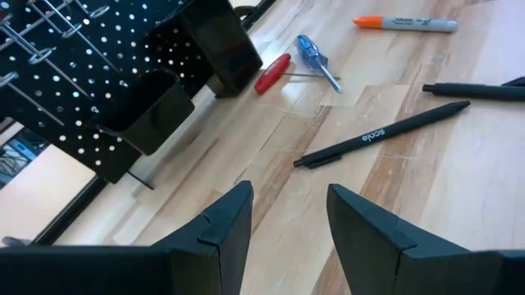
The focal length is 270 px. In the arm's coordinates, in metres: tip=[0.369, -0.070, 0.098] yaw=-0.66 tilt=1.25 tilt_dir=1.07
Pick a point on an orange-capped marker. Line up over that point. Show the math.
Orange-capped marker: pixel (406, 24)
Spot straight below the gripper: (348, 287)
Error right in the picture ≈ 0.135 m
Error up in the picture ≈ 0.253 m
Picture right, in the arm's axes = (cos(yaw), sin(yaw)) = (cos(-0.66), sin(-0.66)) = (0.790, -0.613)
Picture up, in the arm's axes = (-sin(yaw), cos(yaw)) = (0.613, 0.790)
Move = error right × picture right + error up × picture up = 0.135 × (0.790, -0.613) + 0.253 × (0.613, 0.790) = (0.262, 0.117) m
Goal = tip + move = (0.369, -0.070) + (0.262, 0.117) = (0.631, 0.047) m
Length of the move = √(0.262² + 0.117²) = 0.287 m
Already lined up (within 0.02 m)? 0.287 ≥ 0.02, so no
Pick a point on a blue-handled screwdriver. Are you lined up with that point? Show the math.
Blue-handled screwdriver: pixel (311, 51)
Spot straight below the gripper: (348, 287)
Error right in the picture ≈ 0.026 m (measured parallel to the ground, though from here the point appears left of the landing spot)
Error up in the picture ≈ 0.277 m
Picture right, in the arm's axes = (cos(yaw), sin(yaw)) = (cos(-0.66), sin(-0.66)) = (0.790, -0.613)
Picture up, in the arm's axes = (-sin(yaw), cos(yaw)) = (0.613, 0.790)
Move = error right × picture right + error up × picture up = 0.026 × (0.790, -0.613) + 0.277 × (0.613, 0.790) = (0.190, 0.203) m
Goal = tip + move = (0.369, -0.070) + (0.190, 0.203) = (0.559, 0.133) m
Length of the move = √(0.190² + 0.203²) = 0.278 m
Lined up (within 0.02 m)? 0.278 ≥ 0.02, so no
